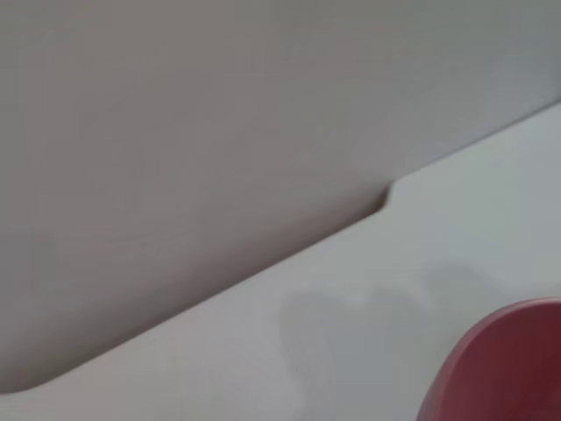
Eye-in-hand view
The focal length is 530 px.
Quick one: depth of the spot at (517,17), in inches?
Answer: About 19.6 in.
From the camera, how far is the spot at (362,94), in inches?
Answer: About 15.8 in.
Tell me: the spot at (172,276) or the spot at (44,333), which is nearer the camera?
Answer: The spot at (44,333).
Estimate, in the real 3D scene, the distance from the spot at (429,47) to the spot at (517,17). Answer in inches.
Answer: About 5.3 in.
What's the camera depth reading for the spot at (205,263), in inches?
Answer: About 15.2 in.
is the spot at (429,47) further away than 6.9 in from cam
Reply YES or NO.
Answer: YES.
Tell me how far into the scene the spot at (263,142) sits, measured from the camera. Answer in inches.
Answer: About 14.0 in.
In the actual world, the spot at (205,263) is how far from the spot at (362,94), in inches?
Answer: About 6.8 in.
